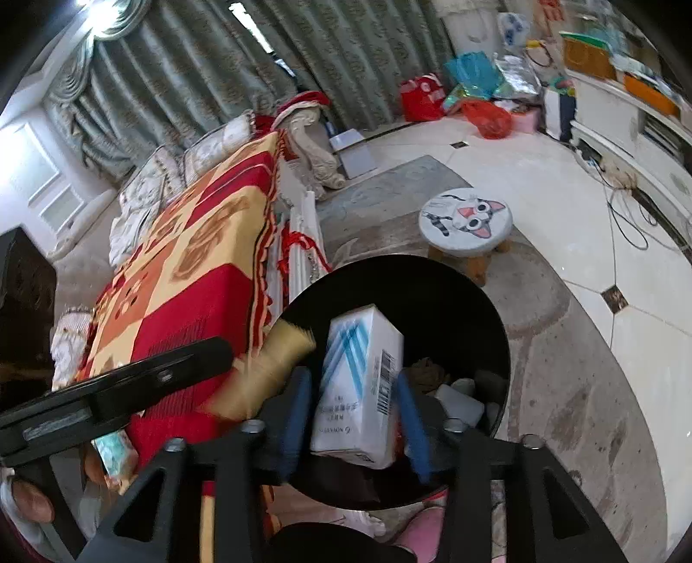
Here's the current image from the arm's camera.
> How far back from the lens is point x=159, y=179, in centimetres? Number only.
145.4
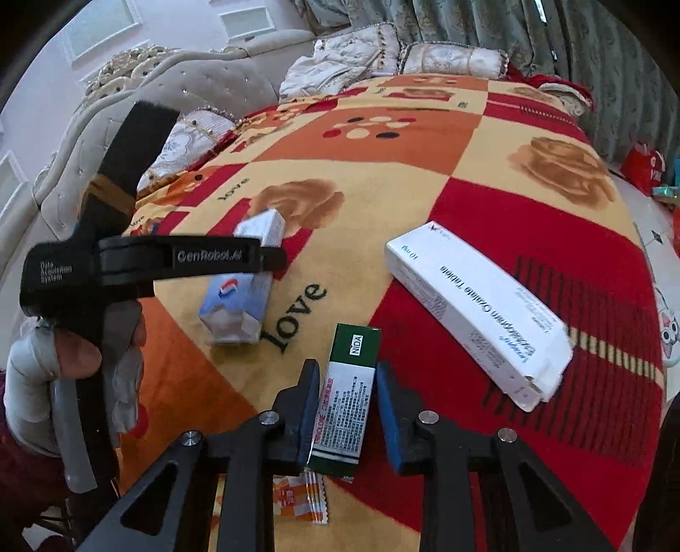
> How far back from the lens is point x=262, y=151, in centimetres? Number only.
40.9
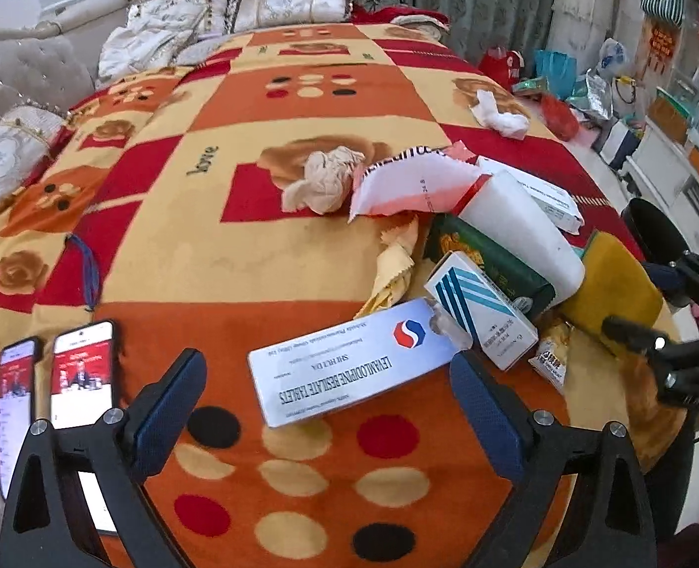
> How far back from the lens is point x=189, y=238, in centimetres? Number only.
23.2
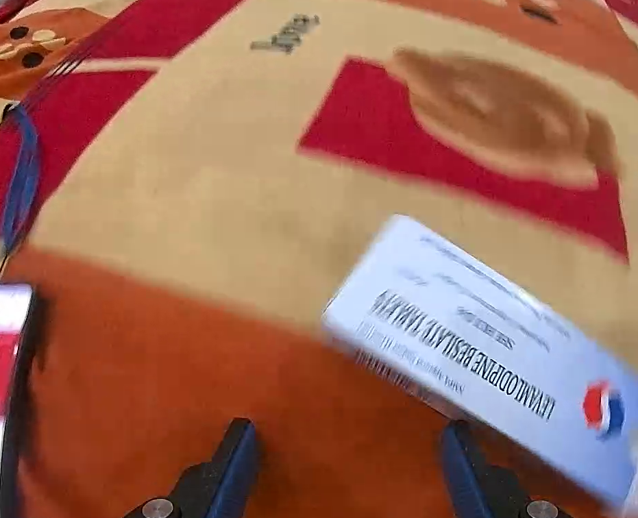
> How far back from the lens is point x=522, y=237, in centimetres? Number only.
16.1
